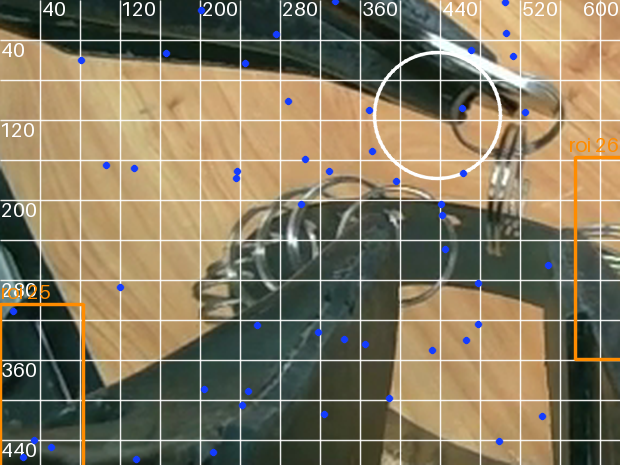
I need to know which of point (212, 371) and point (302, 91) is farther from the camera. Point (302, 91)
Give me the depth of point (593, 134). 44.1 cm
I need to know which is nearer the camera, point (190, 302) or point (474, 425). Point (474, 425)
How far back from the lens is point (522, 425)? 36.5 cm
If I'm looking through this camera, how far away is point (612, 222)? 40.8 cm
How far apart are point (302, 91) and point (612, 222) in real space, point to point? 17.8 cm
